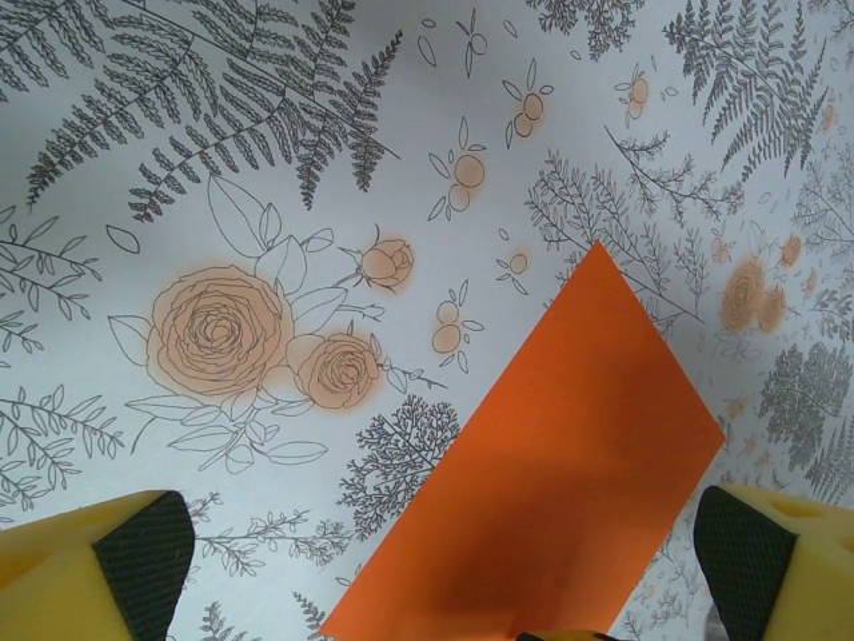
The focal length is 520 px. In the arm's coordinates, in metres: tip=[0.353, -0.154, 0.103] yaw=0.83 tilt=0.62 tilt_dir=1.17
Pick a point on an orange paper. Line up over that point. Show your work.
Orange paper: at (535, 528)
Going straight down, the gripper lands at: (283, 374)
Error right in the image ≈ 0.114 m
Error up in the image ≈ -0.106 m
Image right, in the arm's axes = (cos(yaw), sin(yaw)) = (cos(0.83), sin(0.83)) = (0.675, 0.738)
Image up, in the arm's axes = (-sin(yaw), cos(yaw)) = (-0.738, 0.675)
Move = error right * image right + error up * image up = 0.114 * (0.675, 0.738) + (-0.106) * (-0.738, 0.675) = (0.155, 0.013) m
Goal = tip + move = (0.353, -0.154) + (0.155, 0.013) = (0.508, -0.141) m
Length of the move = sqrt(0.155^2 + 0.013^2) = 0.156 m
Lined up to begin with (within 0.02 m)? 0.156 >= 0.02, so no
